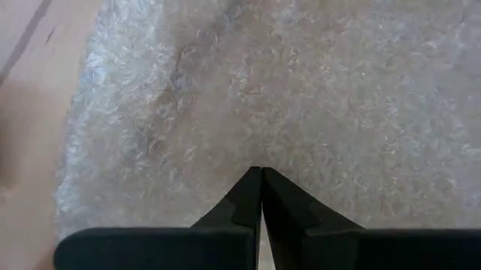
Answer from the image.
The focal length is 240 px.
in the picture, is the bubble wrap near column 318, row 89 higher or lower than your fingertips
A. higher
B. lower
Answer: A
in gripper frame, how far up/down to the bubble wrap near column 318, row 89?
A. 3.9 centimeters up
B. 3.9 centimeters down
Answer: A
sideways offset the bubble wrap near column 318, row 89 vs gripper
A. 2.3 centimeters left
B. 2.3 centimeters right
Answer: B
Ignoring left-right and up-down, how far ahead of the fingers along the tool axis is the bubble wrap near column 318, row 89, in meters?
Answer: 0.011 meters.
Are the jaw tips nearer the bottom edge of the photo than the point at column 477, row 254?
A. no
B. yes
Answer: A
